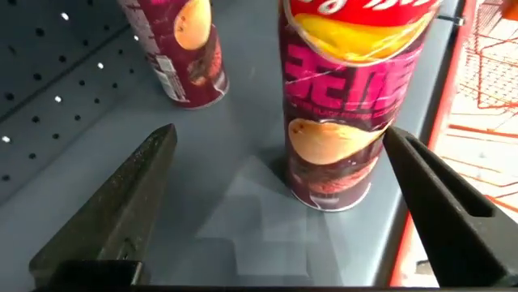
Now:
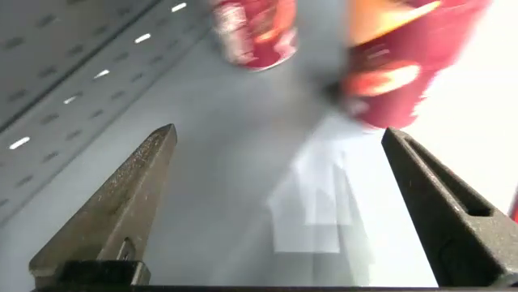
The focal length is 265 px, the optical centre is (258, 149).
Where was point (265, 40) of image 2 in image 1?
[198, 84]
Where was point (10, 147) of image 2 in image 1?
out of view
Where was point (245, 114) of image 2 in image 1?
[181, 150]
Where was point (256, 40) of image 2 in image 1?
[191, 84]
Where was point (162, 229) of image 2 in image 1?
hidden
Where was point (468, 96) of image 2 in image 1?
hidden
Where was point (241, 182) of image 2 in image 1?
[176, 212]
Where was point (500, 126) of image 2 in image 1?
hidden
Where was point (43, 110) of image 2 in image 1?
out of view
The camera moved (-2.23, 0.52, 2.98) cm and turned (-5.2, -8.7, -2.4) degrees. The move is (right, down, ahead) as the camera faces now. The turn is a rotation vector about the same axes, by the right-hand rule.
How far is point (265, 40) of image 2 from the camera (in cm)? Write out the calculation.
Same point in image 1: (198, 84)
Lens distortion: small
Without the rotation = (198, 84) rotated by (5.2, 8.7, 2.4) degrees = (241, 58)
Disparity in x = 241 - 265 = -24 px
Pixels from centre = 241 - 258 = -17 px
Depth = (focal length * move right - pixels from centre * move ahead) / disparity = (265 * (-2.23) - (-17) * 2.98) / (-24) = (-590.95 - (-50.66)) / (-24) = -540.29 / (-24) = 22.5 cm
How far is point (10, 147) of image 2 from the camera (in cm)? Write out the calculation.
Same point in image 1: out of view, so can't triangulate
Depth ≈ 19.0 cm
